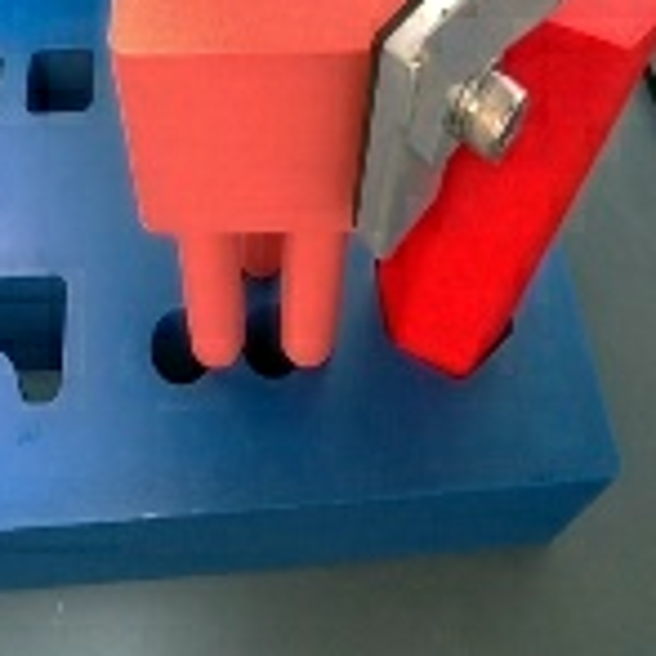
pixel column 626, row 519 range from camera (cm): 25.9
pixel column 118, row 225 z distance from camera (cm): 21.4
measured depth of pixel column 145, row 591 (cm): 22.6
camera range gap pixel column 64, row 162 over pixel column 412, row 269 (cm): 3.0
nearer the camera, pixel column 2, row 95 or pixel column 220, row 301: pixel column 220, row 301
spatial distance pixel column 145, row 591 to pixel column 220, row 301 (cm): 9.7
